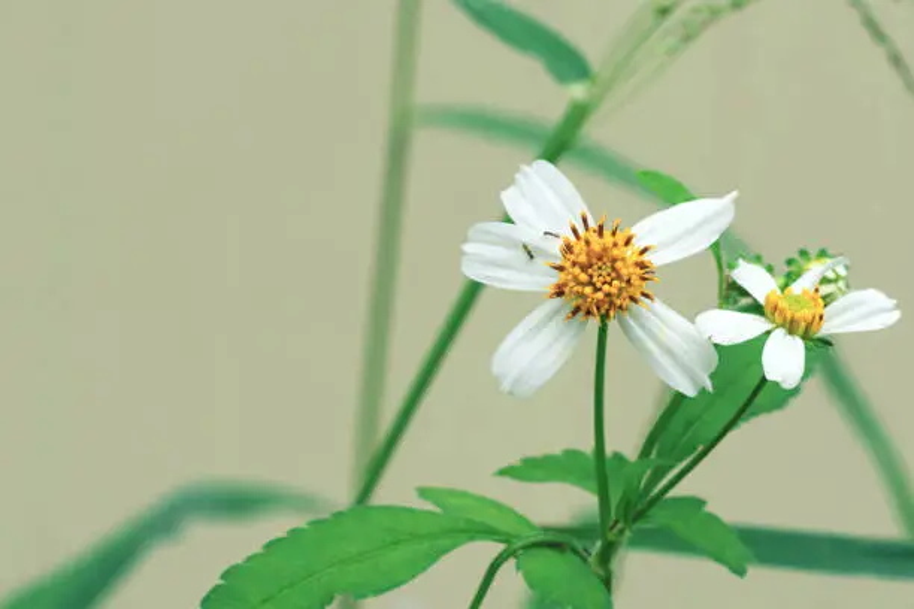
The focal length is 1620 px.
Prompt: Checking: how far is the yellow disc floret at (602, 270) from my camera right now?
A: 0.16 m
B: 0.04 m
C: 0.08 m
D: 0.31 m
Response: A

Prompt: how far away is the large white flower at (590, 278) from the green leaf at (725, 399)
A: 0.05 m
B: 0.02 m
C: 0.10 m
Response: B

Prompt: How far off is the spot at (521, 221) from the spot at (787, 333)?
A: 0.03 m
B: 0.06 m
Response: A

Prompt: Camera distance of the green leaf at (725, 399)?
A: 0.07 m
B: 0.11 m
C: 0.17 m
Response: C

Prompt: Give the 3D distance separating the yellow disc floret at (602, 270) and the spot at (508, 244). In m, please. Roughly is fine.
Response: 0.01 m

